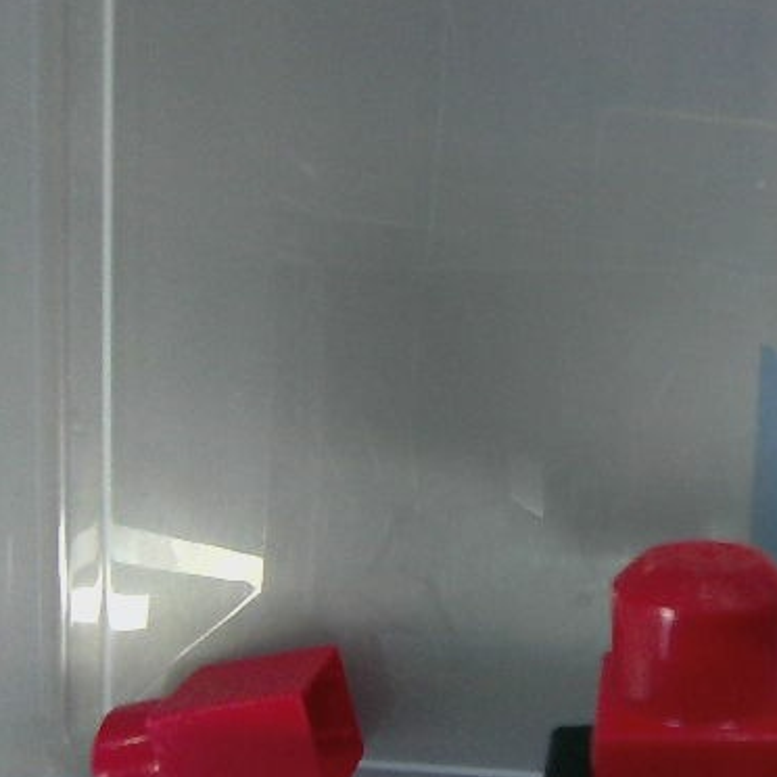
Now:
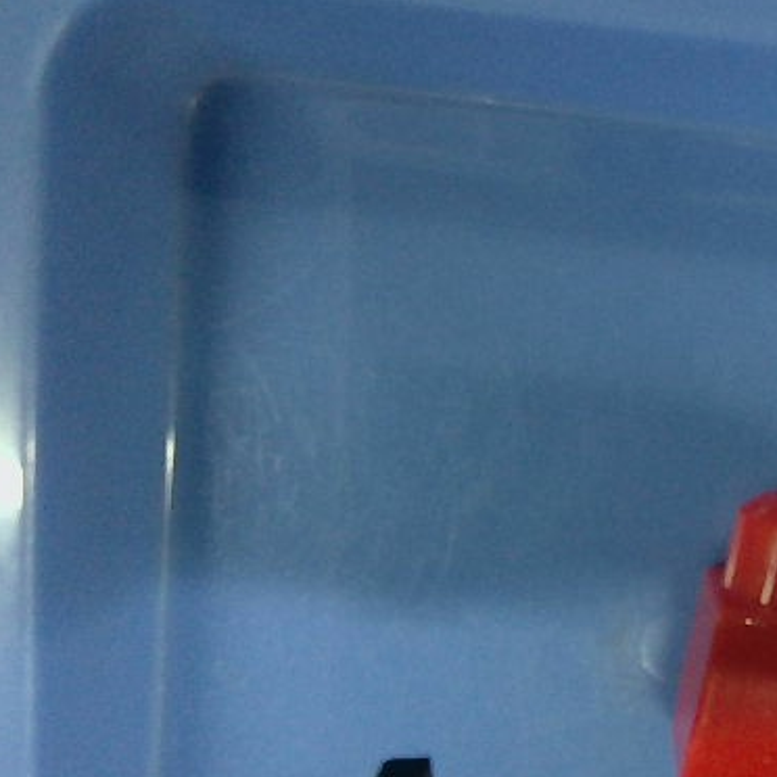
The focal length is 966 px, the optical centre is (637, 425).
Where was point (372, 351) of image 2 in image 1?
out of view
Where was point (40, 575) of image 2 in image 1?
out of view
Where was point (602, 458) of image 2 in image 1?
out of view
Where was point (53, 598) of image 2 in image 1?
out of view
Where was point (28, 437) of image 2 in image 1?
out of view
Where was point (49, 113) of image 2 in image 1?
out of view
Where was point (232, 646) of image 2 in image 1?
out of view
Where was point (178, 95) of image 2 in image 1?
out of view
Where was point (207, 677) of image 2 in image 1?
out of view
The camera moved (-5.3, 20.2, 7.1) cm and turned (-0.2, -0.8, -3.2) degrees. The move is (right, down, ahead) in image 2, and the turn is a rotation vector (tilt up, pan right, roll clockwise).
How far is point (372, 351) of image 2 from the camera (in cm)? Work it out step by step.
Same point in image 1: out of view, so can't triangulate
Depth by eye: about 20.5 cm
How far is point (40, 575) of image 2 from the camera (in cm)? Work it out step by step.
Same point in image 1: out of view, so can't triangulate
Depth by eye: about 18.7 cm
